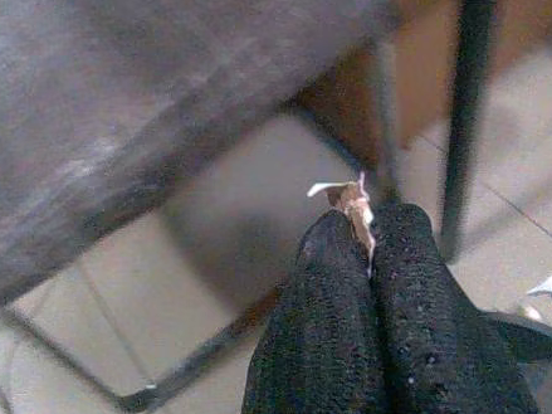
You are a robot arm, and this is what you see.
Taking depth into account, pixel (459, 5) and pixel (410, 271) are 35 cm apart.
Taking depth into account, pixel (102, 184) and pixel (154, 121) are 6 cm apart.
Taking depth into account, pixel (186, 339) and pixel (149, 54) are 45 cm apart.
Of pixel (410, 271) and pixel (186, 339), the one with the larger depth is pixel (186, 339).
